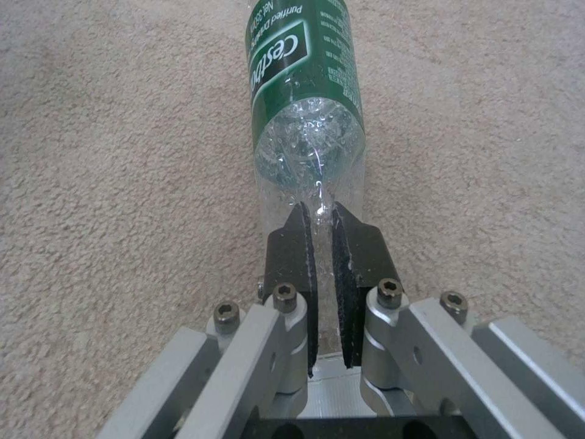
* **which farther point (440,166) or point (206,36):** point (206,36)
* **depth to point (537,392):** 6.6 centimetres
* **depth at point (526,125):** 21.1 centimetres
